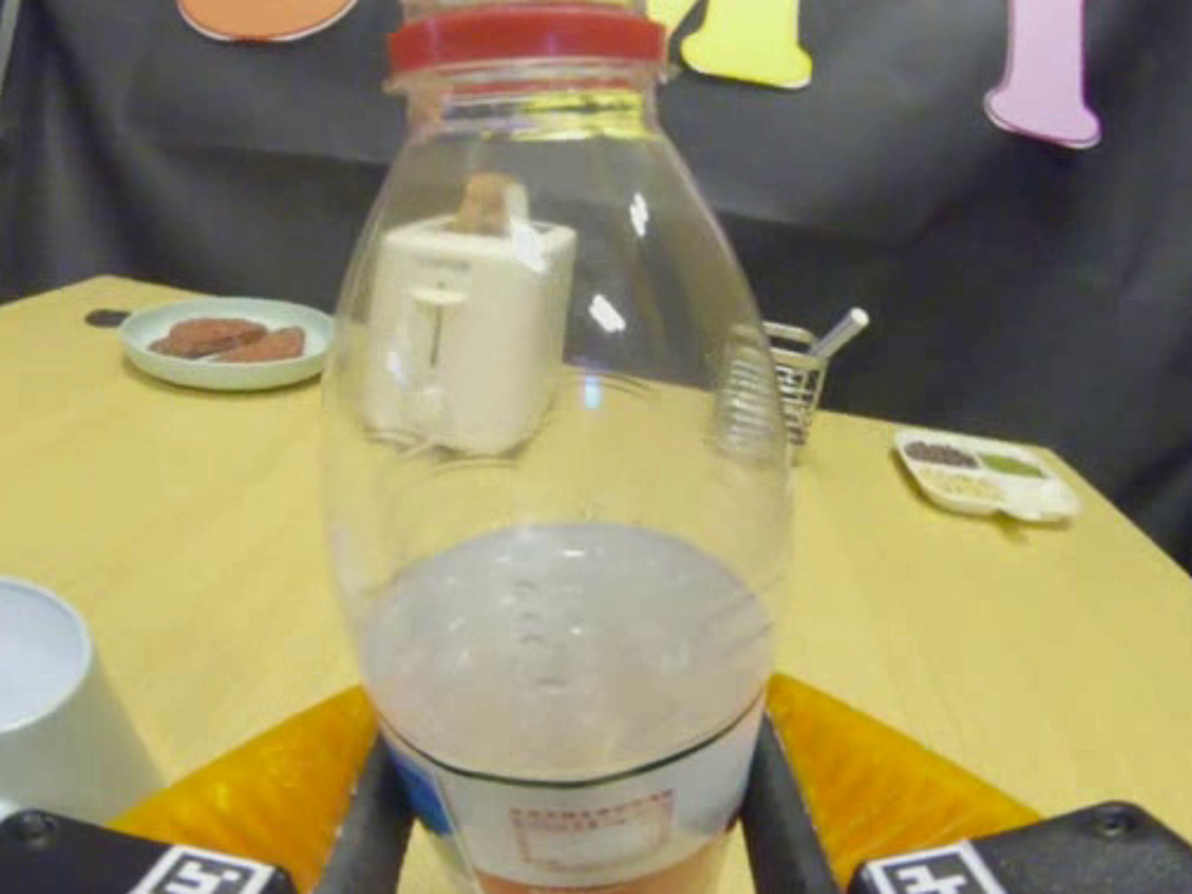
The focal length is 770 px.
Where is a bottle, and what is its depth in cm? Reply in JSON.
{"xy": [560, 494], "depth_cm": 8.6}
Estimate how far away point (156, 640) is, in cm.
27.9
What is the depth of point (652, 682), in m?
0.090
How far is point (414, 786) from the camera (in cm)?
10.3
